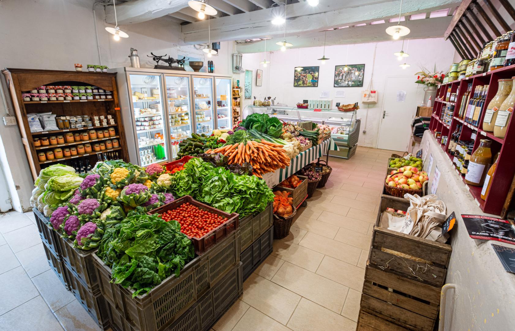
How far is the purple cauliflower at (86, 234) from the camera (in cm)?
180.8
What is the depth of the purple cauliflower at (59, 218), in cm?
202.9
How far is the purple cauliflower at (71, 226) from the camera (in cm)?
189.8
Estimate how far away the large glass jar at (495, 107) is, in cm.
165.6
